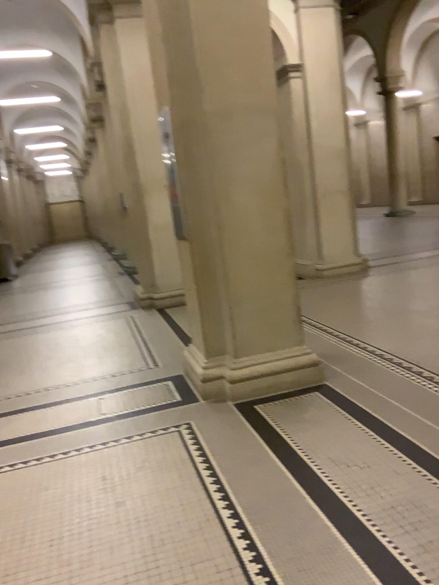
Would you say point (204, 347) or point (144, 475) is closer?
point (144, 475)

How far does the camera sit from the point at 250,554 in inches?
84.2

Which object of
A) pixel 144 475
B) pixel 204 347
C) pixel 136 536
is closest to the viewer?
pixel 136 536

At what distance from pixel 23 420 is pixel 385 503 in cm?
268

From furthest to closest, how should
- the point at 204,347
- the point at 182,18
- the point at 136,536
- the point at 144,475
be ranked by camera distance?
the point at 204,347, the point at 182,18, the point at 144,475, the point at 136,536

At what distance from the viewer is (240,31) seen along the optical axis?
3.51 meters

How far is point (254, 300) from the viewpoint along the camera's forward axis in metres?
3.81

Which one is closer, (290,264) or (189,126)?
(189,126)

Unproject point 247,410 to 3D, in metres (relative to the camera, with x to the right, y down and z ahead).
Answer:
(0.19, 0.80, 3.61)

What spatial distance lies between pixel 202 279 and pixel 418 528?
7.44ft

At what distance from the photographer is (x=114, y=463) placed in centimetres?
307

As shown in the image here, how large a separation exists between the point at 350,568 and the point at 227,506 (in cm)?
68

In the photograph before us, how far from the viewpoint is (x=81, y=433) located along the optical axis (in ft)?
11.7

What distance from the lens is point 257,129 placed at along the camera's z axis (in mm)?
3649

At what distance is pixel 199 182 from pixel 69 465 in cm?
201

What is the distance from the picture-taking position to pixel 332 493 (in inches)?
97.2

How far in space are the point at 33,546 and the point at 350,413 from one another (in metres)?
1.95

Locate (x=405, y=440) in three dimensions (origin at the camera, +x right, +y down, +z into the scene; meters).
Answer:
(1.00, 0.80, 2.87)

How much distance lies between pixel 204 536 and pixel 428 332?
10.1 ft

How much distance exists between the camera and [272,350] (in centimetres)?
389

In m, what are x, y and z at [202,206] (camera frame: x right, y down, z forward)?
(-0.12, -0.60, 3.74)

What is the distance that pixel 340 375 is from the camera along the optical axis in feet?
13.1

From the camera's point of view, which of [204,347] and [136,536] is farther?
[204,347]
